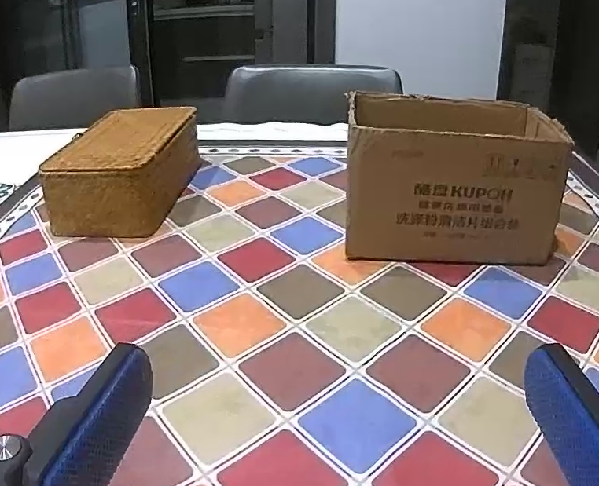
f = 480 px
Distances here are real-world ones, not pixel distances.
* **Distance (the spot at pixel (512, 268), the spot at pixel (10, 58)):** 212.2 cm.
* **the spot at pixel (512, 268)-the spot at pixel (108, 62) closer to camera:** The spot at pixel (512, 268).
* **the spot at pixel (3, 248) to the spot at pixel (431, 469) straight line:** 55.3 cm.
